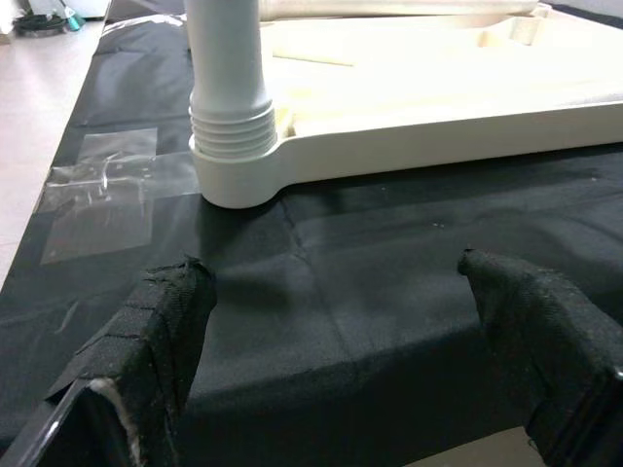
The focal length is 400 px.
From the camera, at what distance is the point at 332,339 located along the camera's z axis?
6.84 inches

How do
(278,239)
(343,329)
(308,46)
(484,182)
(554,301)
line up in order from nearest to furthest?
(554,301)
(343,329)
(278,239)
(484,182)
(308,46)

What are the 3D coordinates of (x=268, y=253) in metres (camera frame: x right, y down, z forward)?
(-0.022, 0.009, 0.212)

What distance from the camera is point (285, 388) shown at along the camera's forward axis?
6.22 inches

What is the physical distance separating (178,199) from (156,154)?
6.5cm

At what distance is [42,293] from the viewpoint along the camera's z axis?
192mm

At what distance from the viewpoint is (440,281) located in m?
0.196

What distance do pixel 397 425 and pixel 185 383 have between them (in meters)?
0.132

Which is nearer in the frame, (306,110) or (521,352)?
(521,352)

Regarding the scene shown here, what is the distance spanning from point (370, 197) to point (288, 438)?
0.478 feet

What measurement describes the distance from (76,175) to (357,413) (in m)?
0.237

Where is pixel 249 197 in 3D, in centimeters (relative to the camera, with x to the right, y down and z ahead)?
(-3.6, -2.3, 23.8)

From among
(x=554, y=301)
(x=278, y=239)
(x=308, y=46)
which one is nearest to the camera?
(x=554, y=301)

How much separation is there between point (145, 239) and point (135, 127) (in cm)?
14.4

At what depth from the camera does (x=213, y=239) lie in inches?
8.66

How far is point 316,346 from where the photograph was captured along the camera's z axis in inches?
6.75

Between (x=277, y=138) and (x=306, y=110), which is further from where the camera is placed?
(x=306, y=110)

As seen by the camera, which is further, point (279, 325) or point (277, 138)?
point (277, 138)

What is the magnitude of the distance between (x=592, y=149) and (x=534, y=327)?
0.296m

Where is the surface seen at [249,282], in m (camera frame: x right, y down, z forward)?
(-0.030, 0.023, 0.197)

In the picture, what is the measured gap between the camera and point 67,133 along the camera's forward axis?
0.316 meters

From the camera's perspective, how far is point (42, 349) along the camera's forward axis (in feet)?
0.554

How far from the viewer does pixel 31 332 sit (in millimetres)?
175
